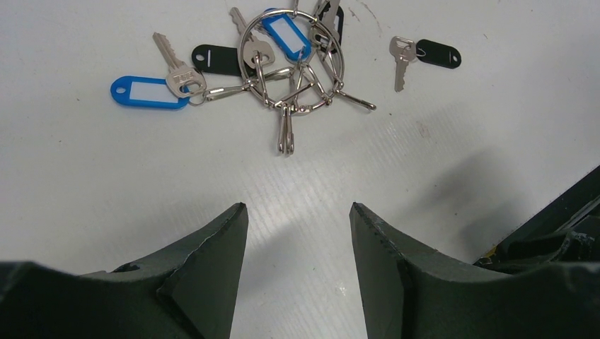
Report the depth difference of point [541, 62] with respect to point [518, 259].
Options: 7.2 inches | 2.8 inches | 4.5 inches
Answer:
2.8 inches
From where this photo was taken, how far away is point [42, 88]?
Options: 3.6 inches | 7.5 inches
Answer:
7.5 inches
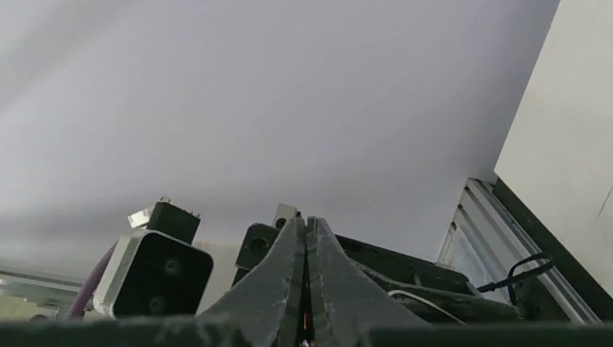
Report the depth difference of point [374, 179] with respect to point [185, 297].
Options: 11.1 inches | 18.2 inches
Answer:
18.2 inches
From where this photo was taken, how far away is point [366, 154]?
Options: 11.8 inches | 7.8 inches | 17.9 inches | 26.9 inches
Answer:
26.9 inches
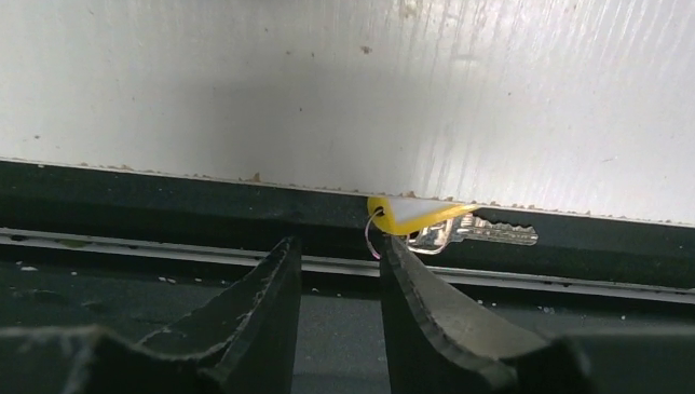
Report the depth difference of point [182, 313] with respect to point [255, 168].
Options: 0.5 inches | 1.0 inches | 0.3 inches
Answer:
1.0 inches
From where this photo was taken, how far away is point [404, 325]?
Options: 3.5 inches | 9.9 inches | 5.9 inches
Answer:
3.5 inches
